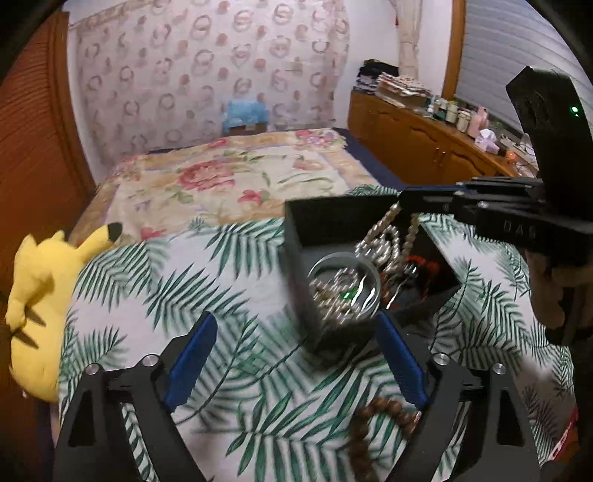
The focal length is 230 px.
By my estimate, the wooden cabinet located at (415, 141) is 1274mm from the camera.
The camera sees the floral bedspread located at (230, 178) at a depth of 884mm.
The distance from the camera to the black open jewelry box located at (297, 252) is 173mm.
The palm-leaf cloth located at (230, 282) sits 214mm from the camera.
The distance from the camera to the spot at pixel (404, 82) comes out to 1196mm.
